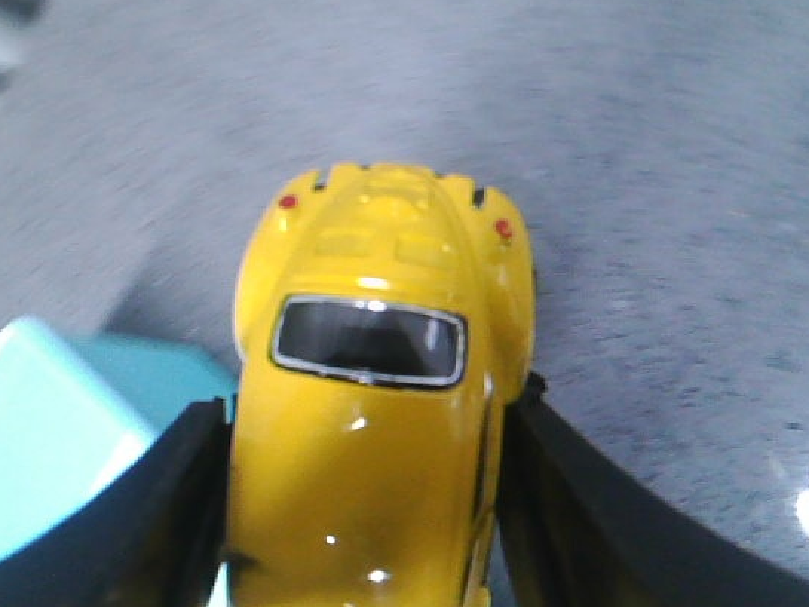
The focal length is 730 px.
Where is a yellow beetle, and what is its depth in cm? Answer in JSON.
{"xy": [385, 297], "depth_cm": 9.7}
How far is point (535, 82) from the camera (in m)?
0.307
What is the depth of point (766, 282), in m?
0.266
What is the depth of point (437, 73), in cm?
32.5
